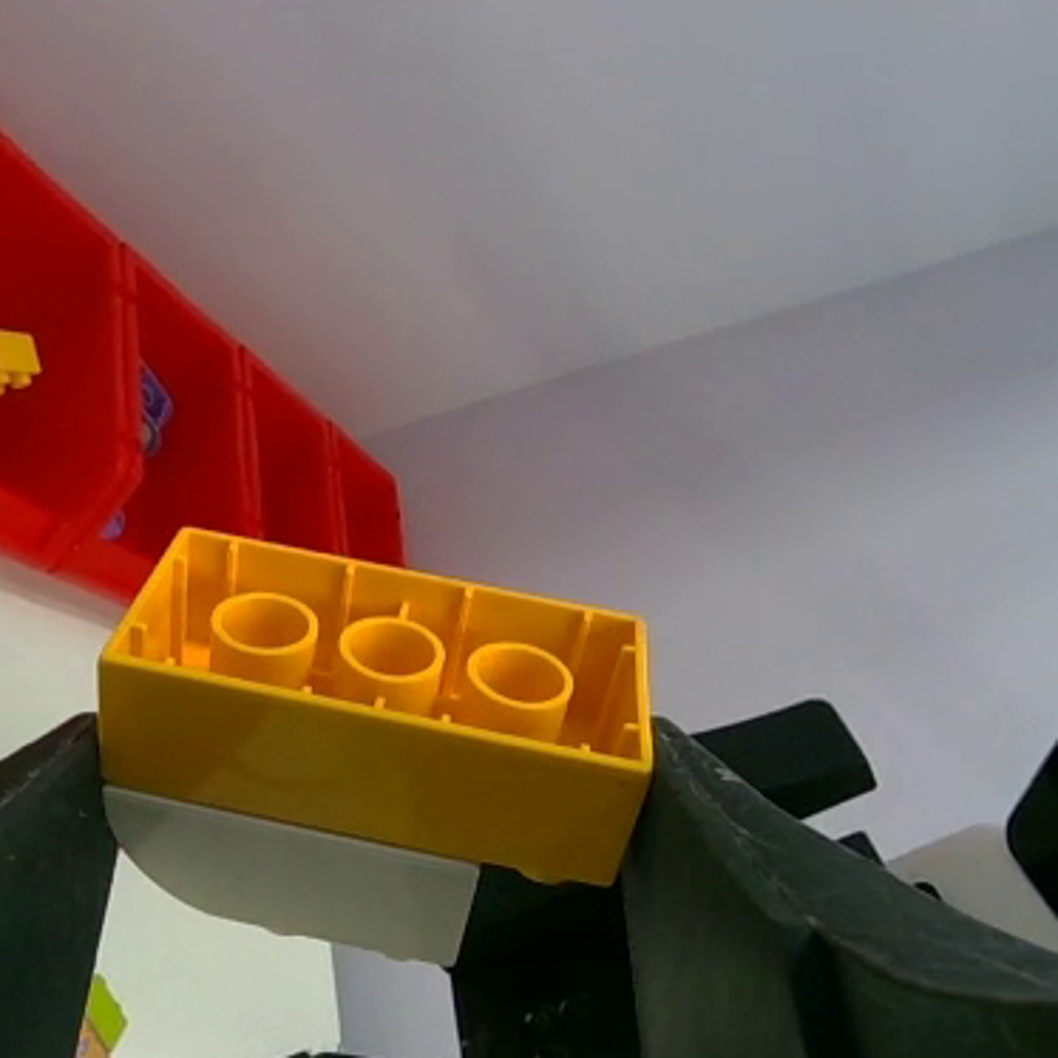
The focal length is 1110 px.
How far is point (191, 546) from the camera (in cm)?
14.1
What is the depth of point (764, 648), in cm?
78.1
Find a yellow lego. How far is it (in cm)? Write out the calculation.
Location: (404, 710)
Edges: (106, 649), (650, 761)
Span in pixels = sqrt((650 - 106)**2 + (761 - 649)**2) = 555 px
True span ~ 6.3 cm
Depth = focal length * true span / span in pixels = 1110 * 6.3 / 555 = 12.6 cm
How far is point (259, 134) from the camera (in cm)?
59.8
